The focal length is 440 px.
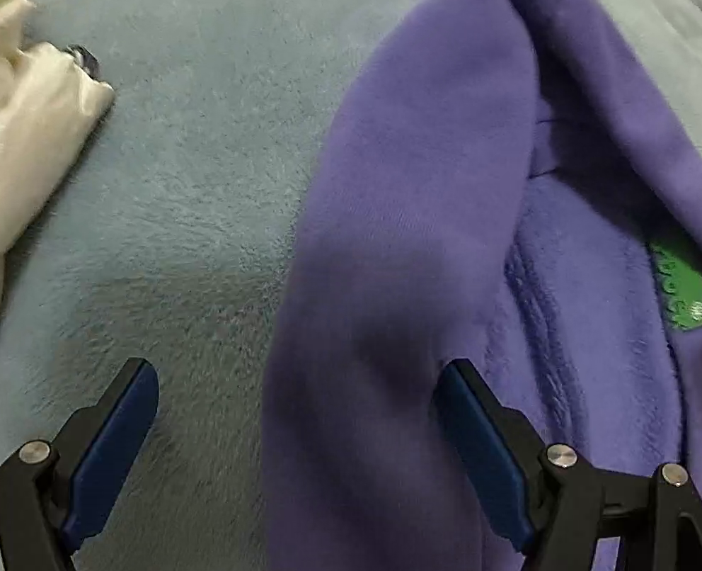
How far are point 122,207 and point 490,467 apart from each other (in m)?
0.135

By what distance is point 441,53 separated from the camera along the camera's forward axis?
12.0 centimetres

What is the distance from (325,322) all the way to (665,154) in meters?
0.148

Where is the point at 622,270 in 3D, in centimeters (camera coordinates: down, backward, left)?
(-0.4, -15.7, -11.4)

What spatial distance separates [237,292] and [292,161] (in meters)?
0.052

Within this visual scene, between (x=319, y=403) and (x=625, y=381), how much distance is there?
4.64 inches

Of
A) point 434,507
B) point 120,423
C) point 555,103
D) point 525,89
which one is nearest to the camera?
point 120,423

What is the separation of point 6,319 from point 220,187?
8.9 centimetres

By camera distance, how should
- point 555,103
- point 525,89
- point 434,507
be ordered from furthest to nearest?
point 555,103, point 525,89, point 434,507

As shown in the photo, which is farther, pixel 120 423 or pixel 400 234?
pixel 400 234

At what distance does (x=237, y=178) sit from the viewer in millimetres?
144

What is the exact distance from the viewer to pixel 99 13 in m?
0.160

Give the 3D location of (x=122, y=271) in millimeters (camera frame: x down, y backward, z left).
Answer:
(-4, -127, 73)

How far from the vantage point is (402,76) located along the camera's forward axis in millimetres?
119

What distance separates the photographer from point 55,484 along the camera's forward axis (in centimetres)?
6.0

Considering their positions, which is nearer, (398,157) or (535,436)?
(535,436)

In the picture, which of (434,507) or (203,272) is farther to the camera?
(203,272)

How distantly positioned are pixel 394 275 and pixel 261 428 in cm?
5.7

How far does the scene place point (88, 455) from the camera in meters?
0.067

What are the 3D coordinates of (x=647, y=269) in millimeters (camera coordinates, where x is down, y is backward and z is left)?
(-4, -157, -129)

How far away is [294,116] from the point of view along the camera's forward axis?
0.514 ft

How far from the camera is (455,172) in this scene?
0.119 meters

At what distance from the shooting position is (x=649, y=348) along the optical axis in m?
0.144
